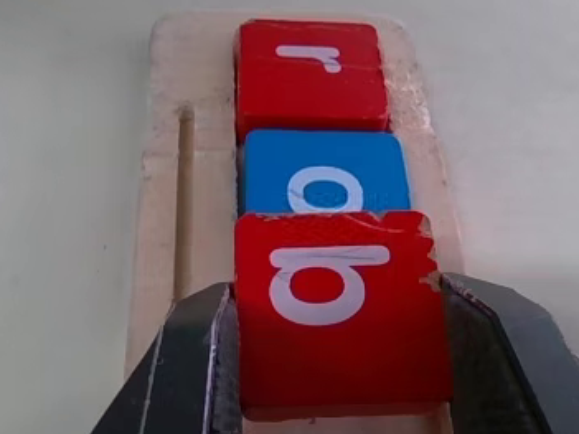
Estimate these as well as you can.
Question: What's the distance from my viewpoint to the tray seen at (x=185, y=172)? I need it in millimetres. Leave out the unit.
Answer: 129

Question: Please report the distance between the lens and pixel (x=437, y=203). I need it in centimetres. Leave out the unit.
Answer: 12.9

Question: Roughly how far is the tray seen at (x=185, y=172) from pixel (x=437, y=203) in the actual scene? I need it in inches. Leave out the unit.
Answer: 2.0

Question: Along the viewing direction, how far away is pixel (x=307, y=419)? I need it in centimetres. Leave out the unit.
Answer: 10.2

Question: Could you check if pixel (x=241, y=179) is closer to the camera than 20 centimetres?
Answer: Yep.

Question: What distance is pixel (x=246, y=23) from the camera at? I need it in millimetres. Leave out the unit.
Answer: 147

